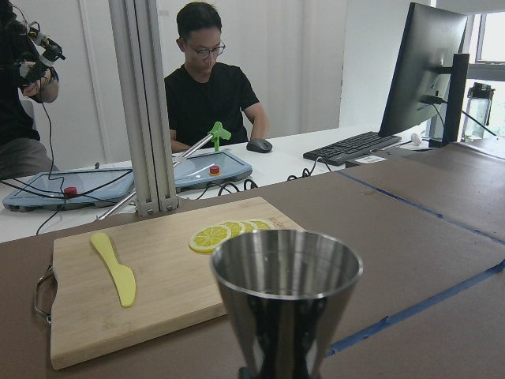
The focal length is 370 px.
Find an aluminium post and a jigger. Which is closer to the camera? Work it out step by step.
Aluminium post: pixel (149, 102), depth ≈ 55.5 cm
Jigger: pixel (286, 300), depth ≈ 15.9 cm
Comparison: 15.9 < 55.5
Closer to the camera: jigger
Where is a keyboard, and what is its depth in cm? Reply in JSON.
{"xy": [355, 148], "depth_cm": 129.8}
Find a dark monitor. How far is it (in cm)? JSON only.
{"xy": [426, 64], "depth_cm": 99.2}
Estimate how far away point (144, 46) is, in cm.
52.8
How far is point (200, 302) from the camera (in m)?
0.386
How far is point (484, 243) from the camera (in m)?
0.518
